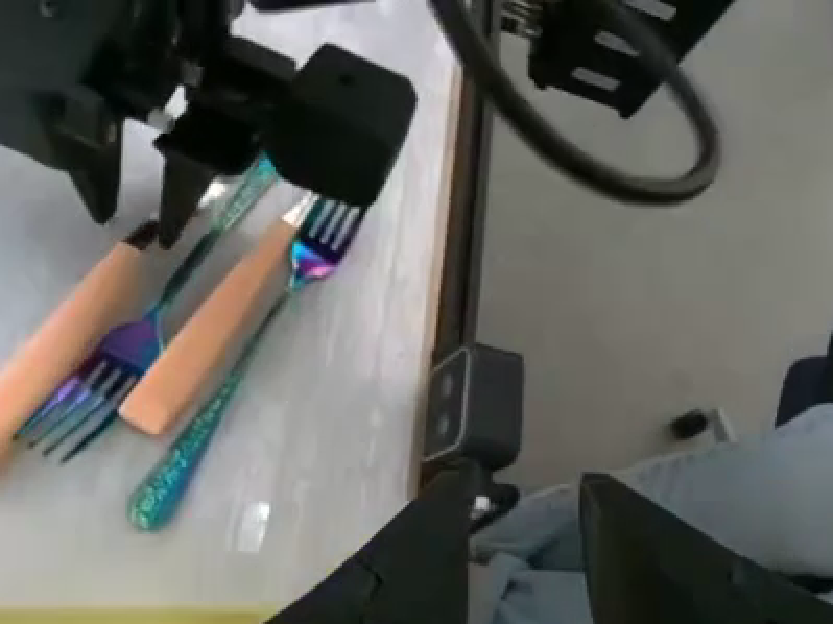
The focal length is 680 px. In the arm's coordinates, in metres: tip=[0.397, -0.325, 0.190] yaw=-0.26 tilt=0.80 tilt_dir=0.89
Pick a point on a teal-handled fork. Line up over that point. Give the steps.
Teal-handled fork: at (188, 460)
Going straight down, the gripper lands at: (314, 581)
Offset right in the picture ≈ -0.053 m
Offset up in the picture ≈ 0.044 m
Picture right, in the arm's axes = (cos(yaw), sin(yaw)) = (cos(-0.26), sin(-0.26)) = (0.966, -0.257)
Picture up, in the arm's axes = (-sin(yaw), cos(yaw)) = (0.257, 0.966)
Move = offset right × picture right + offset up × picture up = -0.053 × (0.966, -0.257) + 0.044 × (0.257, 0.966) = (-0.040, 0.056) m
Goal = tip + move = (0.397, -0.325) + (-0.040, 0.056) = (0.357, -0.269) m
Length of the move = √((-0.040)² + 0.056²) = 0.069 m
Lined up before moving (within 0.02 m)? 0.069 ≥ 0.02, so no
